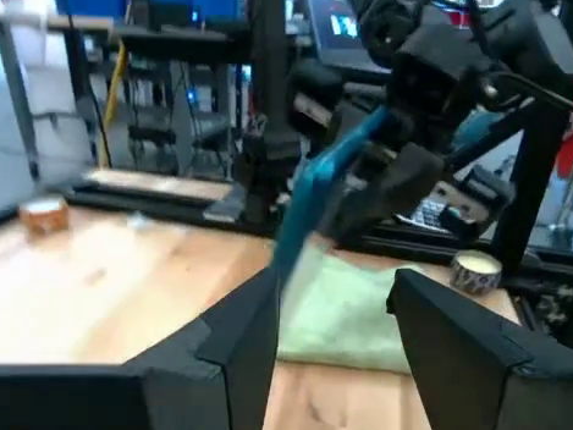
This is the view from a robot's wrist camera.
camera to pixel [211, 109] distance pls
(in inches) Depth: 114.8 inches.
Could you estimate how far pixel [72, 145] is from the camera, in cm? 331.1 centimetres.
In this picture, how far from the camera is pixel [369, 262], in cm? Maybe 58.1 centimetres.
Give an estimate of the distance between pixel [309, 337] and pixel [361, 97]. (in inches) 9.8 inches or so.
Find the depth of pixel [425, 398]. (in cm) 8.5 centimetres or so.
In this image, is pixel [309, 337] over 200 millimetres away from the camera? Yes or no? Yes.
